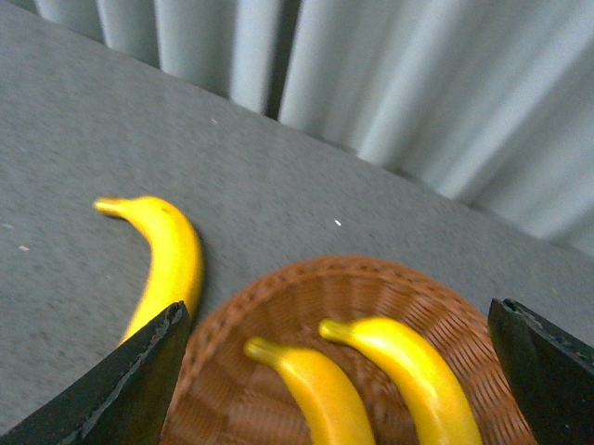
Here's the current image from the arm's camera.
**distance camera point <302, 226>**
0.383 m

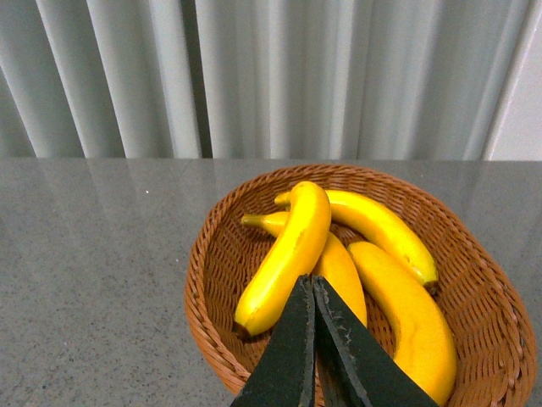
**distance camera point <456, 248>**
0.315 m

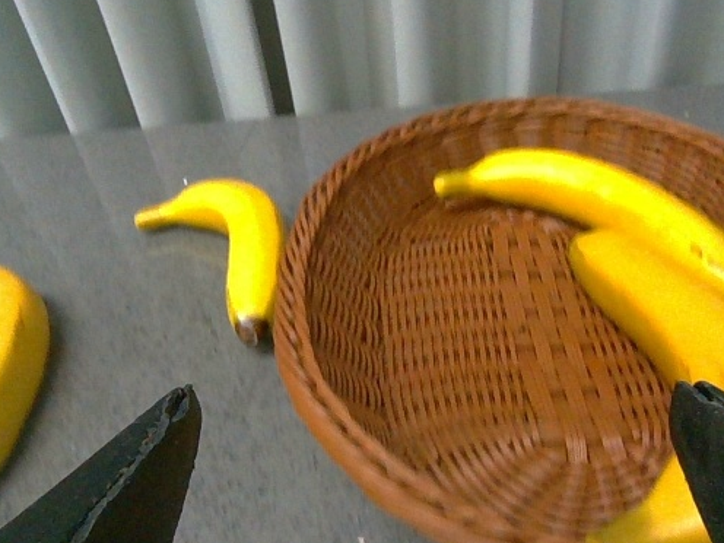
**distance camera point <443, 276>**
0.345 m

